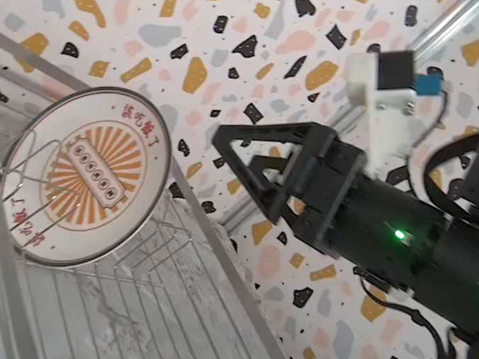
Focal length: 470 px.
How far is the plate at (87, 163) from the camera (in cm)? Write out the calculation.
Physical span ~ 13.9 cm
Edges: (52, 105), (119, 245)
Apparent span = sqrt((119 - 52)**2 + (245 - 105)**2) = 155 px
Depth = focal length * physical span / apparent span = 470 * 13.9 / 155 = 42.1 cm
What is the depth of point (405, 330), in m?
0.75
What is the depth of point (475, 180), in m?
0.28
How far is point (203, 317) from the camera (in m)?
0.62
